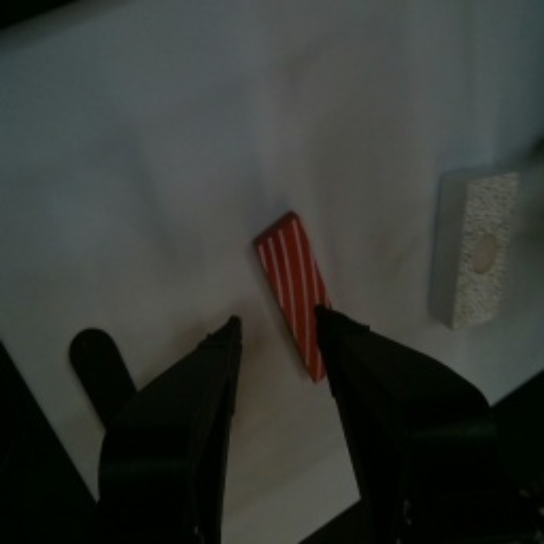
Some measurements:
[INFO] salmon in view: Yes.
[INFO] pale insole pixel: Not in the image.
